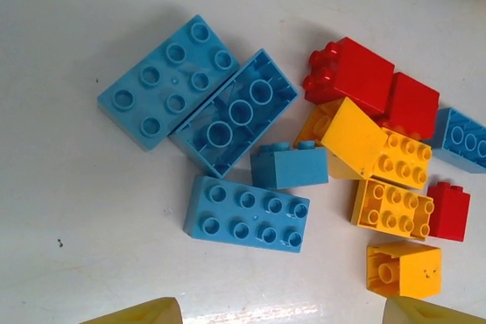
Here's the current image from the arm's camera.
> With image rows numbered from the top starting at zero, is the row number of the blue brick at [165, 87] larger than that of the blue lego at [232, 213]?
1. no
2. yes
1
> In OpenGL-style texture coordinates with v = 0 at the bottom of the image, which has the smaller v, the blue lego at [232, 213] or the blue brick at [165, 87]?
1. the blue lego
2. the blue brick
1
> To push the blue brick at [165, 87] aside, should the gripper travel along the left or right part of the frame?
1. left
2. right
1
